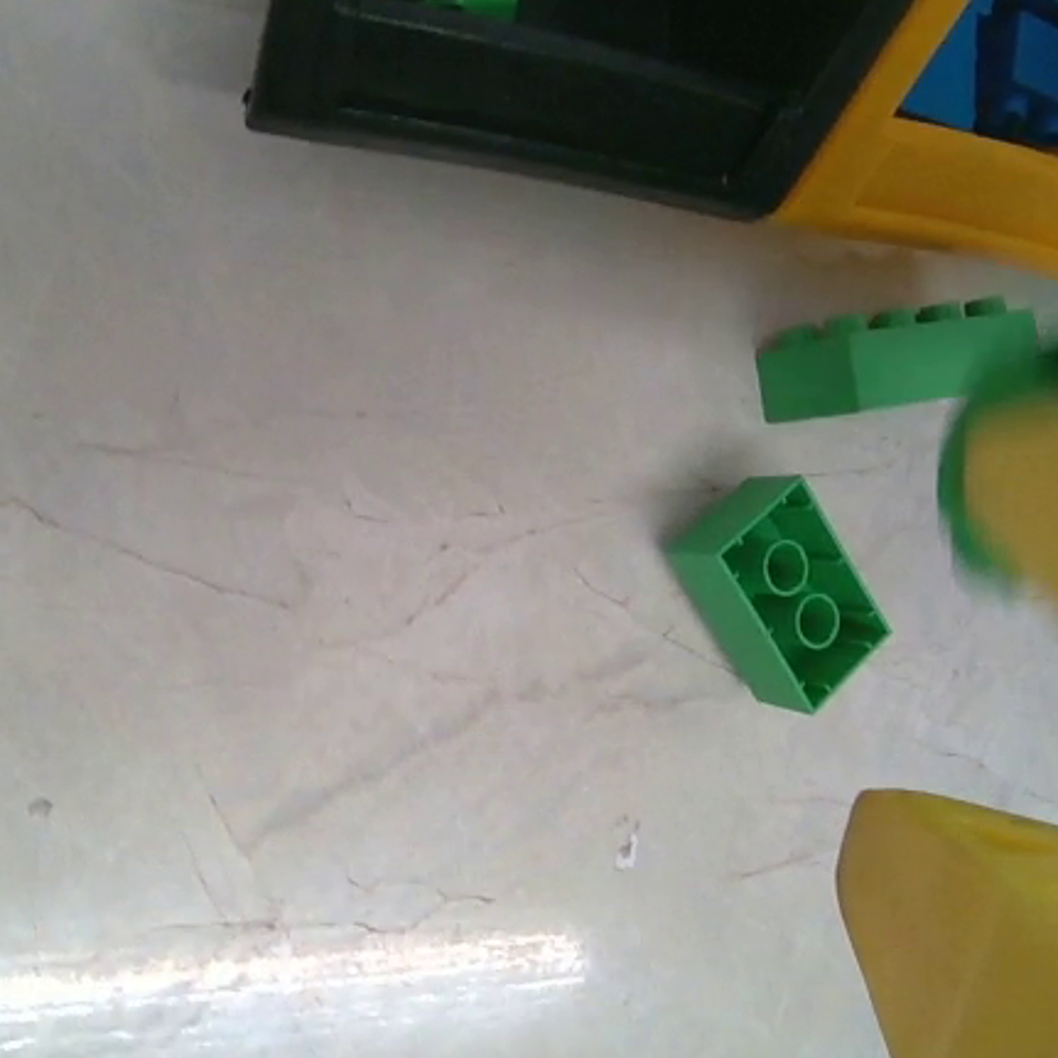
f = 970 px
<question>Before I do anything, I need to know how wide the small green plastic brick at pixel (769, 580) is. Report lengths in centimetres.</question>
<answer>Looks like 3.6 cm.</answer>
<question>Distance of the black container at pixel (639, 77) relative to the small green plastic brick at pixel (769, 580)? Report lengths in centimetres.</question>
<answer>About 11.6 cm.</answer>
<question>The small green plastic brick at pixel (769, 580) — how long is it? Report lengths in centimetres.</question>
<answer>5.2 cm end to end.</answer>
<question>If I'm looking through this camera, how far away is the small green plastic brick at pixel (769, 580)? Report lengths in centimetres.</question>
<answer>About 22.4 cm.</answer>
